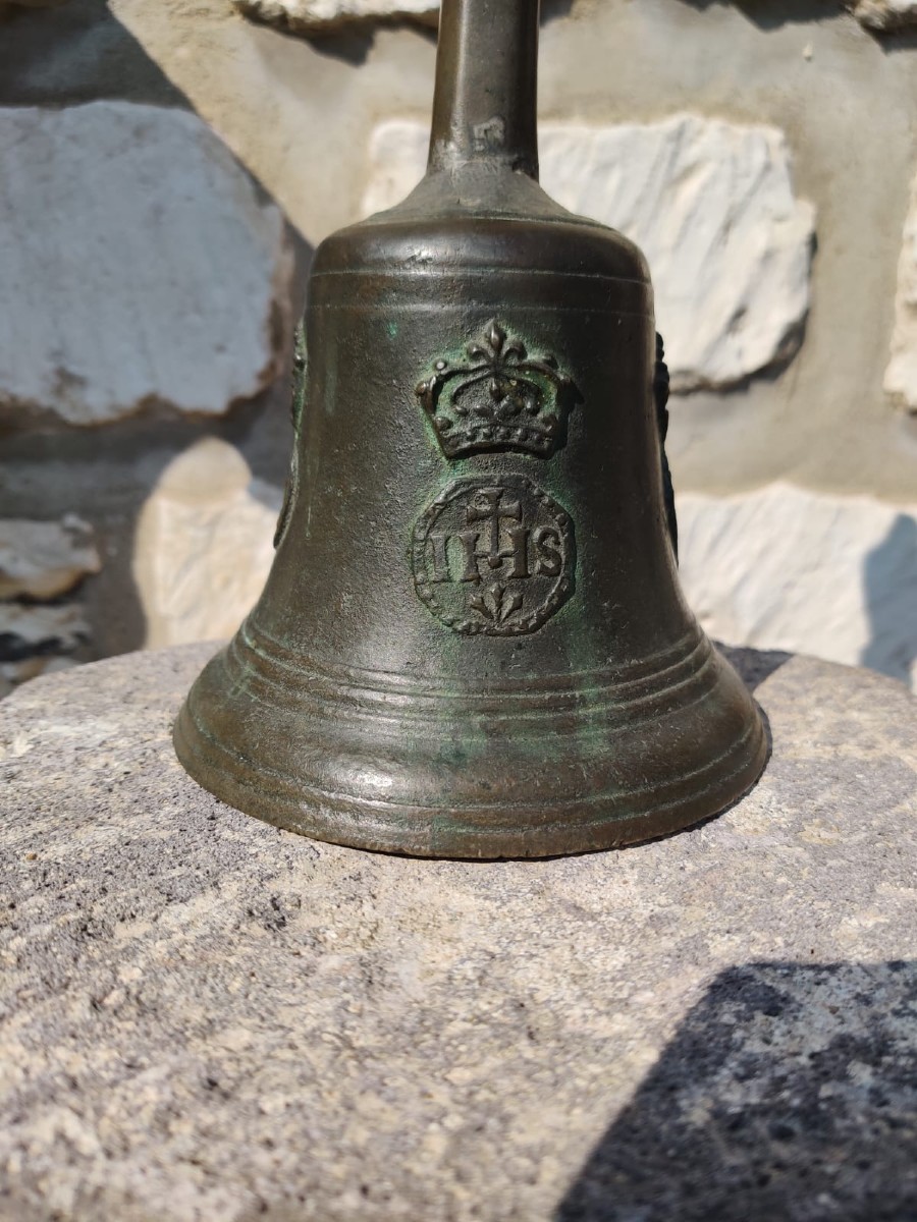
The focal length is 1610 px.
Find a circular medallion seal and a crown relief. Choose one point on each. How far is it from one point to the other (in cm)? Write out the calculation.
Circular medallion seal: at (494, 556), depth ≈ 25.5 cm
Crown relief: at (499, 398), depth ≈ 24.9 cm
Difference in the image plane ≈ 2.4 cm
Depth difference = 25.5 - 24.9 = 0.6 cm
Distance = √(difference in the image plane² + depth difference²) = √(2.4² + 0.6²) = 2.5 cm
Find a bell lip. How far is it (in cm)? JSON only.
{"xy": [482, 824], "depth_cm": 24.6}
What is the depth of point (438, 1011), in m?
0.219
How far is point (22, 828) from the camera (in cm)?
25.7
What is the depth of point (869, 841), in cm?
25.7
